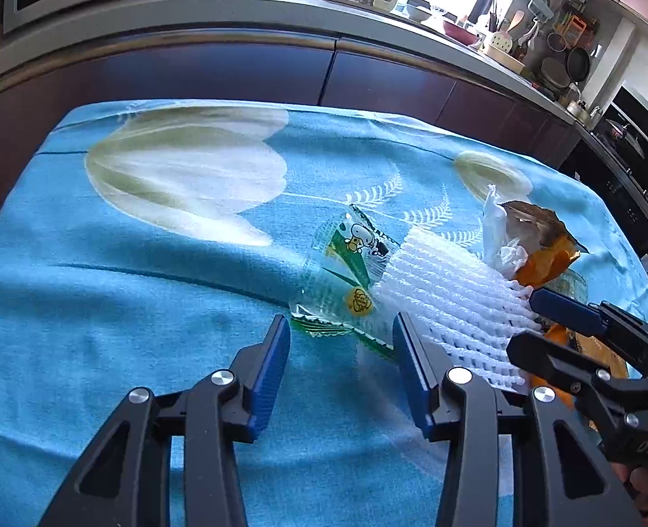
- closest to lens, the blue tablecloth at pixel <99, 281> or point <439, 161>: The blue tablecloth at pixel <99, 281>
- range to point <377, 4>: 71 cm
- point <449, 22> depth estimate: 79 cm
